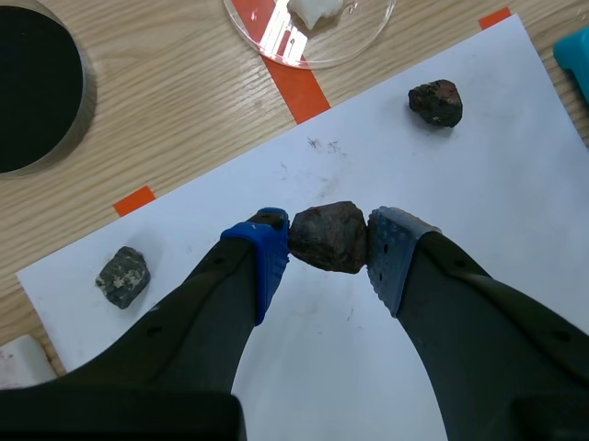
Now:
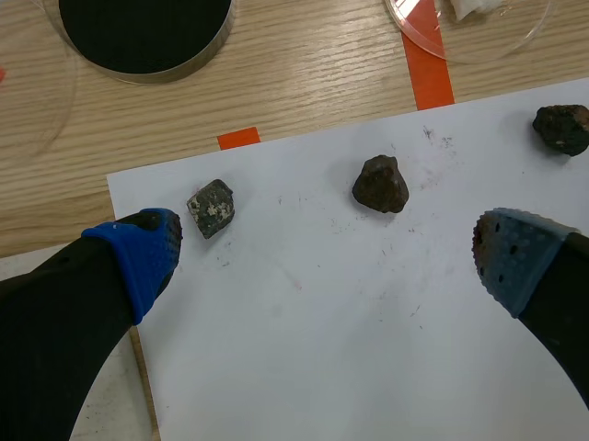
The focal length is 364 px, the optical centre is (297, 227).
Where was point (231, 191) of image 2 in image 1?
[140, 254]
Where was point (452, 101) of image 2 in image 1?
[328, 106]
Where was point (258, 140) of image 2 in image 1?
[153, 197]
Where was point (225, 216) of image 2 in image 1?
[135, 282]
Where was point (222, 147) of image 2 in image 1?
[120, 214]
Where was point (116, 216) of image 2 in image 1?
[36, 310]
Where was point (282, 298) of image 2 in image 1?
hidden
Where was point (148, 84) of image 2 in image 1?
[32, 174]
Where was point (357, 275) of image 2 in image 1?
[284, 296]
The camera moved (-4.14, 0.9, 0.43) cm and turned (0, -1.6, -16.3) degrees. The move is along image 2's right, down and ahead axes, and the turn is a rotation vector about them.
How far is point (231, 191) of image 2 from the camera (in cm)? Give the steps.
Match in image 1: (140, 254)
Lens distortion: small
Without the rotation = (140, 254) rotated by (0, 1.6, 16.3) degrees = (151, 210)
Shift in x = 151 − 231 = -80 px
Pixels from centre = 151 − 297 = -146 px
Depth = (focal length × move right − pixels from centre × move ahead) ÷ shift = (364 × (-4.14) − (-146) × 0.43) ÷ (-80) = (-1506.96 − (-62.78)) ÷ (-80) = -1444.18 ÷ (-80) = 18.1 cm
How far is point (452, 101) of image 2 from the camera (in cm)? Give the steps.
Match in image 1: (328, 106)
Lens distortion: small
Without the rotation = (328, 106) rotated by (0, 1.6, 16.3) degrees = (371, 121)
Shift in x = 371 − 452 = -81 px
Pixels from centre = 371 − 297 = 74 px
Depth = (focal length × move right − pixels from centre × move ahead) ÷ shift = (364 × (-4.14) − 74 × 0.43) ÷ (-81) = (-1506.96 − 31.82) ÷ (-81) = -1538.78 ÷ (-81) = 19.0 cm
